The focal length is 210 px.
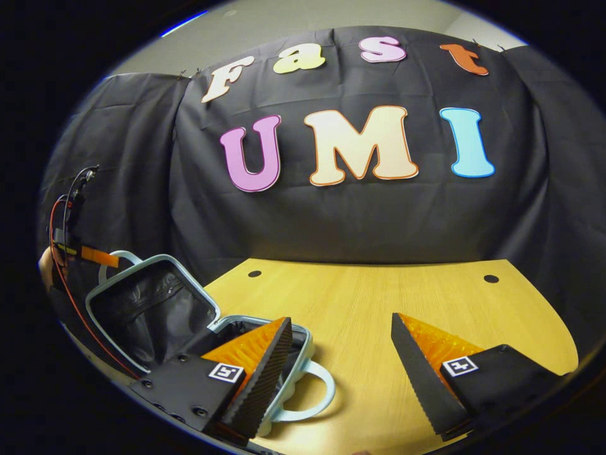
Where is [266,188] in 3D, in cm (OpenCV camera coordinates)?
(-13.7, -16.4, 72.6)

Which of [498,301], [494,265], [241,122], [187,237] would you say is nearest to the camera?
[498,301]

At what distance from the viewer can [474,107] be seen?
1.357 feet

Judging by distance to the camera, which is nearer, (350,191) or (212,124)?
(350,191)

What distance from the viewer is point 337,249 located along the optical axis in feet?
2.39

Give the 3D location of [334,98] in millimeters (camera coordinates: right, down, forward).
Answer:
(87, -529, 584)

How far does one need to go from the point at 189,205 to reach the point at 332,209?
2.271 ft

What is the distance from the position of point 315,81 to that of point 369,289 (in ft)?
2.87

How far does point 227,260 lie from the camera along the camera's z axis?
0.94 metres

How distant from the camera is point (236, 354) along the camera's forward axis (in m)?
0.09

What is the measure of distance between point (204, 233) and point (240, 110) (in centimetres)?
65.0

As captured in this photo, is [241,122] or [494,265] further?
[241,122]

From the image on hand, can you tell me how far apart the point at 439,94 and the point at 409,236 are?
646 mm

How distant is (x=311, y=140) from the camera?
25.31 inches

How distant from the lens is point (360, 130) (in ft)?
1.93

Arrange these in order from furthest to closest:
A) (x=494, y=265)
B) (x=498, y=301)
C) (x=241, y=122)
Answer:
1. (x=241, y=122)
2. (x=494, y=265)
3. (x=498, y=301)

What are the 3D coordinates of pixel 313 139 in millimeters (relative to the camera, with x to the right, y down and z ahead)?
(25, -344, 640)

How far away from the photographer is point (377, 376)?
248mm

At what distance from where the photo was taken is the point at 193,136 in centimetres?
77.7

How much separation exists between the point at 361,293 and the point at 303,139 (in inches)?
23.81

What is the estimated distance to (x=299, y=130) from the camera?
2.116 feet

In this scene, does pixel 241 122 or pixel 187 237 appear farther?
pixel 187 237

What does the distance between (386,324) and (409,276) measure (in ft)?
0.84
